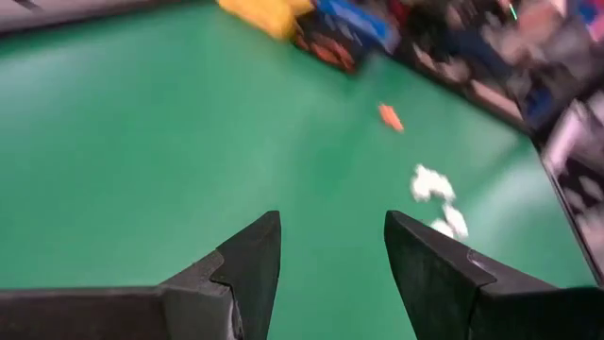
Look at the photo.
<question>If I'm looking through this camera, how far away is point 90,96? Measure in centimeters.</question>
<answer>Depth: 29.9 cm.</answer>
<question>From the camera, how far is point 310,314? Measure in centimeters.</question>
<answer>I'd say 23.3 cm.</answer>
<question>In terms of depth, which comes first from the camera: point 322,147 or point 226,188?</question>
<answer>Should be point 226,188.</answer>
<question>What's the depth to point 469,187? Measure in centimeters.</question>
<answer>46.0 cm from the camera.</answer>
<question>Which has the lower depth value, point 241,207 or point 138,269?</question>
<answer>That would be point 138,269.</answer>
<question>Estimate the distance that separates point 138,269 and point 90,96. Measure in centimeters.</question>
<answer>I get 19.6 cm.</answer>
